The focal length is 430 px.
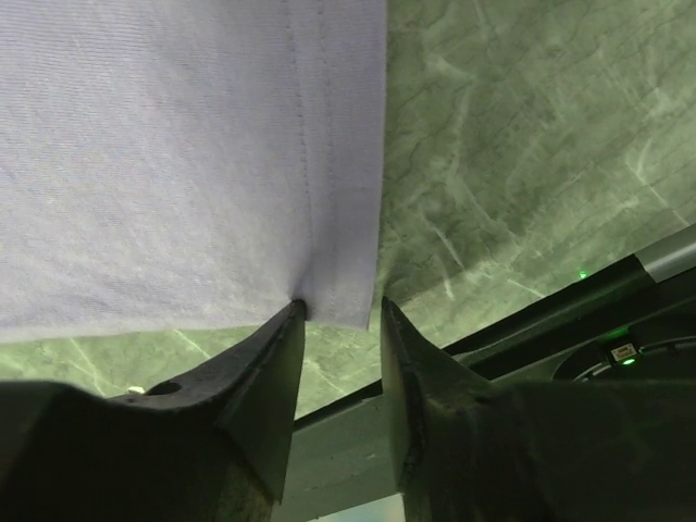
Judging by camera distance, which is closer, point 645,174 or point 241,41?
point 241,41

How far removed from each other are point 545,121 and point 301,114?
0.058m

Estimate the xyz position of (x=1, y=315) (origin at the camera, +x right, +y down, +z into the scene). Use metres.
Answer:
(-0.123, 0.020, 0.146)

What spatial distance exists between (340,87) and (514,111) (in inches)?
1.62

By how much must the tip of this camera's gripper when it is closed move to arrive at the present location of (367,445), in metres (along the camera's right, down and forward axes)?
(0.011, 0.085, 0.086)

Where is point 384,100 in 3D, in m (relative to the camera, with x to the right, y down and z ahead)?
(0.006, -0.036, 0.097)

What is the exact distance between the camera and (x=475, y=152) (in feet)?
0.353

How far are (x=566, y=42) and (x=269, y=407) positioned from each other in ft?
0.330

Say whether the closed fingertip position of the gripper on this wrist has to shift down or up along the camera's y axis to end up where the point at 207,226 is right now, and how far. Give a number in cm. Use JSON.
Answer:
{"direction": "up", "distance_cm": 2.8}

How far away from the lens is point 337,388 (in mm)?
193

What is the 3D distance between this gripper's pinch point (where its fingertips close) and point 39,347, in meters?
0.119

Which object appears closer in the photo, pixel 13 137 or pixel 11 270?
pixel 13 137

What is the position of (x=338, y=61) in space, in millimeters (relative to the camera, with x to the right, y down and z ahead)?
(-4, -42, 90)

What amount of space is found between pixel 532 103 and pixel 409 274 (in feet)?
0.206

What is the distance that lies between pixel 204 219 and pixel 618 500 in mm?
113

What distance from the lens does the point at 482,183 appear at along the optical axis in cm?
11.5

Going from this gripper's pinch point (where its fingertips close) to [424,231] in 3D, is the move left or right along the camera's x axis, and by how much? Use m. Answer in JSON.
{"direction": "right", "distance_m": 0.025}

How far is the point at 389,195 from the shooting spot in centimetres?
11.6

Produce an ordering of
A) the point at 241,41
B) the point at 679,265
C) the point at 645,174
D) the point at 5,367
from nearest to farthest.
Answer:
the point at 241,41 < the point at 645,174 < the point at 679,265 < the point at 5,367

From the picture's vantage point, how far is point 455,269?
0.454ft

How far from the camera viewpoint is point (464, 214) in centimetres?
12.2

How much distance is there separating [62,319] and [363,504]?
0.254 metres

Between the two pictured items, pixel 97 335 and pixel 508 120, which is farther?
pixel 97 335

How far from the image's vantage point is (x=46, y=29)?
3.27 inches

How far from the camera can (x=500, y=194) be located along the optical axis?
0.117m

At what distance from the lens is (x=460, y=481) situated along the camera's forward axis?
4.9cm

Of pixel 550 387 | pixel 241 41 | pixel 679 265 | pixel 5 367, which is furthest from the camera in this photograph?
pixel 5 367
